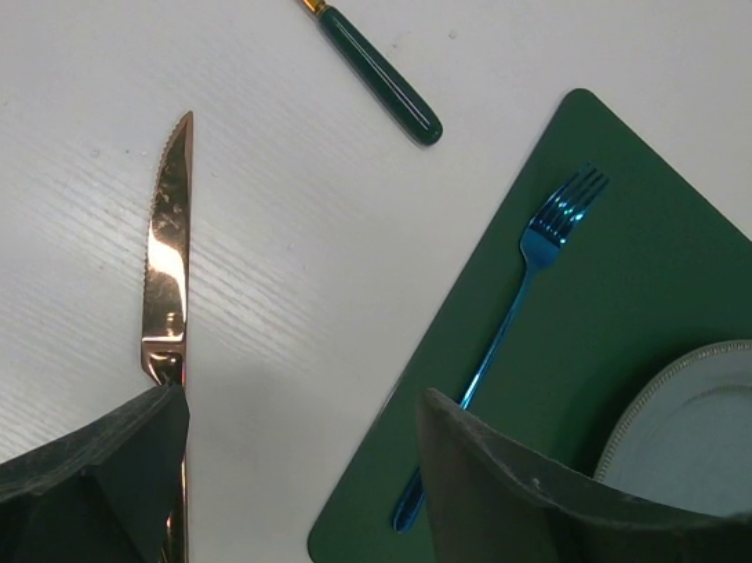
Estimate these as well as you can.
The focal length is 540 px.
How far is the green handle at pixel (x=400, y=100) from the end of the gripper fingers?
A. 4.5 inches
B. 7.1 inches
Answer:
B
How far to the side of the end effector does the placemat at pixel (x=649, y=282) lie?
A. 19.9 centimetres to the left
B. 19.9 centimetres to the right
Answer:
B
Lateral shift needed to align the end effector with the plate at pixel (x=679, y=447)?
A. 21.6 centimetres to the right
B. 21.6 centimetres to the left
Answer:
A
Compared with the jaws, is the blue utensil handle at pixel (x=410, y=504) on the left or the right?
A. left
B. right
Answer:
B
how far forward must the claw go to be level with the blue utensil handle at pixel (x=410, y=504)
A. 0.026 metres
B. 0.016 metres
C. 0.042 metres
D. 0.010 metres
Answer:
A
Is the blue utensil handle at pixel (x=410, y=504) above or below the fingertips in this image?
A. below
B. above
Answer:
A
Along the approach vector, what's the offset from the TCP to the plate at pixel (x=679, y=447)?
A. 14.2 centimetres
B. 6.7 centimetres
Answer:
B
